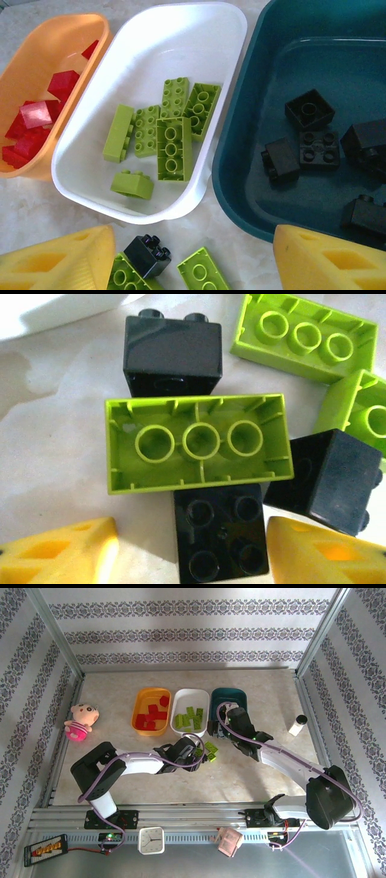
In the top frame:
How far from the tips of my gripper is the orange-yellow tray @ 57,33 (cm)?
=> About 41.4 cm
